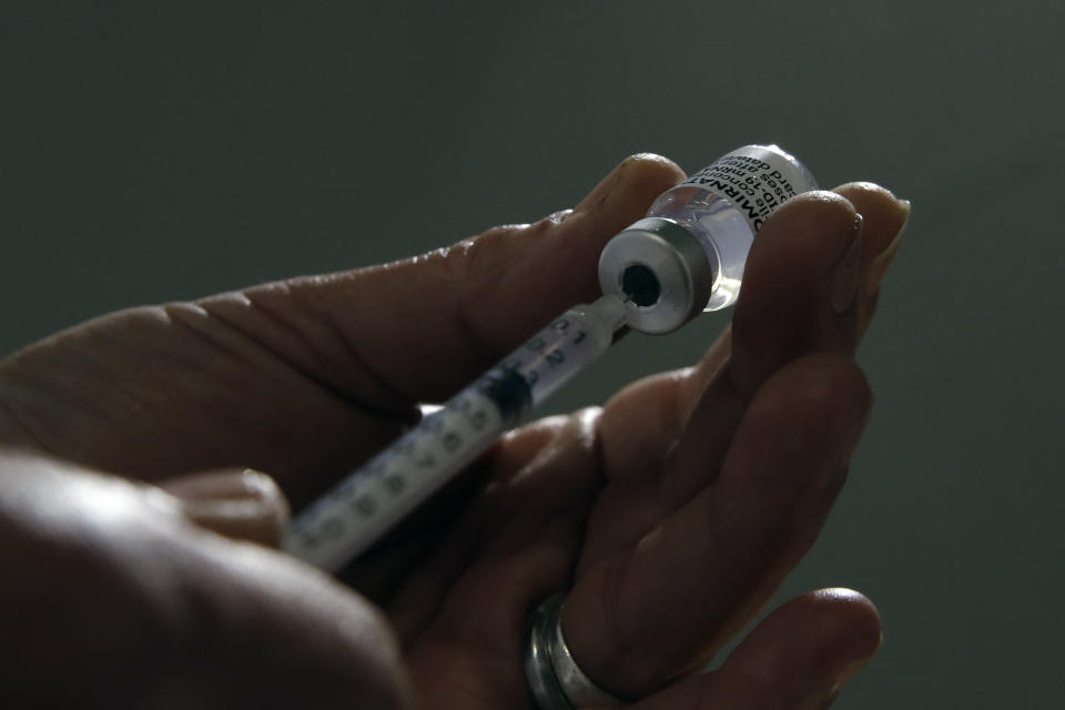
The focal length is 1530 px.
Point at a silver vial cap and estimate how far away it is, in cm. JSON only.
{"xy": [657, 274], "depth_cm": 18.5}
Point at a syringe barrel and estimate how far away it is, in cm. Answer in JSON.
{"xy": [448, 439], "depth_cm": 17.2}
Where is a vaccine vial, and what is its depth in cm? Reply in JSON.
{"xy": [699, 239], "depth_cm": 18.8}
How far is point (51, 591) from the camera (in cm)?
12.1
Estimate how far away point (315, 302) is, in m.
0.215
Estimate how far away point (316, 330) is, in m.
0.214
